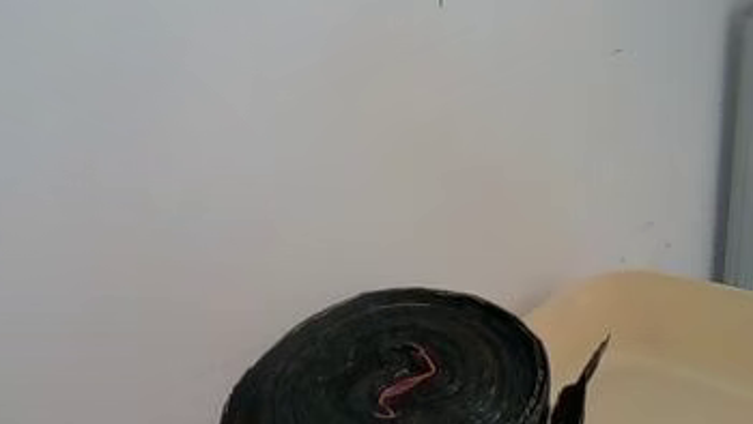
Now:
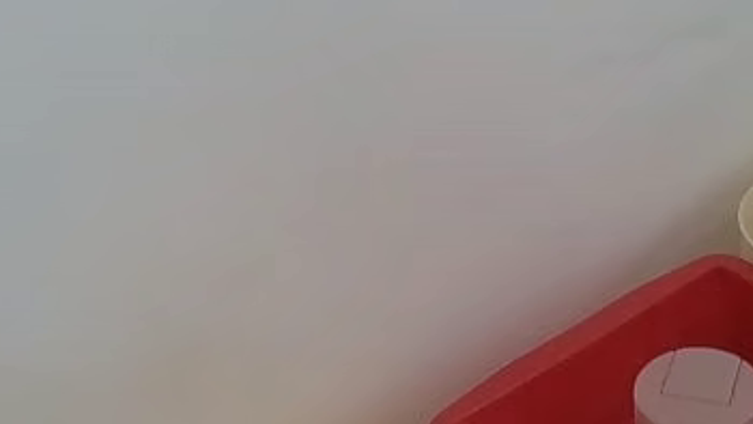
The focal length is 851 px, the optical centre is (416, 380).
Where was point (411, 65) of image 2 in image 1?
[8, 401]
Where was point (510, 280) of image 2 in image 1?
out of view
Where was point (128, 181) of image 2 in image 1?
out of view
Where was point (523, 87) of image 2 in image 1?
[124, 405]
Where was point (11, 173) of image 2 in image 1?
out of view
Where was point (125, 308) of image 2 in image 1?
out of view
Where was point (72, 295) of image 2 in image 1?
out of view
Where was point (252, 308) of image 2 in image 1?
out of view
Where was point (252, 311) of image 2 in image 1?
out of view
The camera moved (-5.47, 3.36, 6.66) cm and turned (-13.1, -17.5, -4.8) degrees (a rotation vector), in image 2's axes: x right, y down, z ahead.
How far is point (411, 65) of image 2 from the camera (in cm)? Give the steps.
Same point in image 1: (8, 401)
Lens distortion: small
Corrected for the turn = (8, 401) rotated by (13.1, 17.5, 4.8) degrees = (297, 188)
Disparity in y = 188 - 65 = 123 px
Pixels from centre = 188 - 380 = -192 px
Depth = (focal length * move down - pixels from centre * move ahead) / disparity = (851 * 3.36 - (-192) * 6.66) / 123 = (2859.36 - (-1278.72)) / 123 = 4138.08 / 123 = 33.6 cm
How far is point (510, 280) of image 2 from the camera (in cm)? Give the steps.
Same point in image 1: out of view, so can't triangulate
Depth ≈ 41.0 cm
